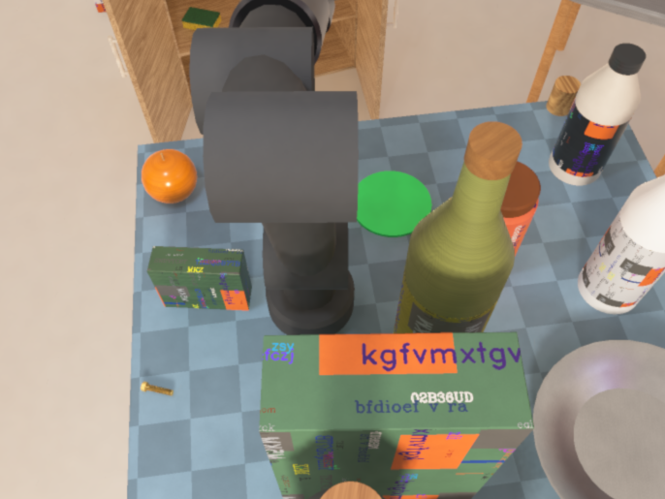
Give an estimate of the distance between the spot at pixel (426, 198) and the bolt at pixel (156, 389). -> 35.1 cm
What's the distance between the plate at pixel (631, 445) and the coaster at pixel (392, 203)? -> 33.4 cm
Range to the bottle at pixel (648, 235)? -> 53.3 cm
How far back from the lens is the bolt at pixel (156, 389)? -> 59.1 cm
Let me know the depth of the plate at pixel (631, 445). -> 56.4 cm
